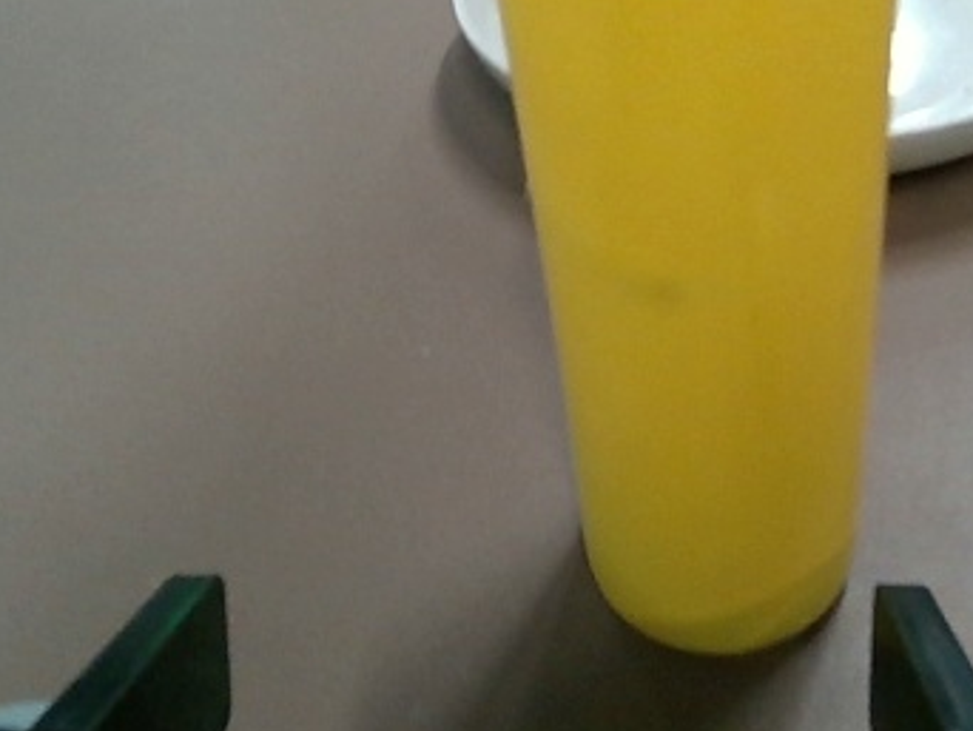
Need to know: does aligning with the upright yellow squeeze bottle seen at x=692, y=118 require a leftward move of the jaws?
Nope
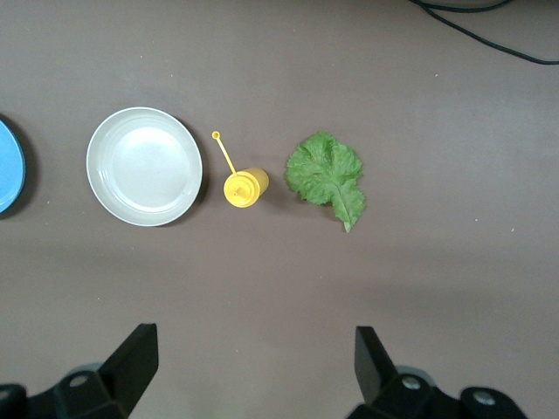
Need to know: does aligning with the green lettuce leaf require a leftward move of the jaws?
Nope
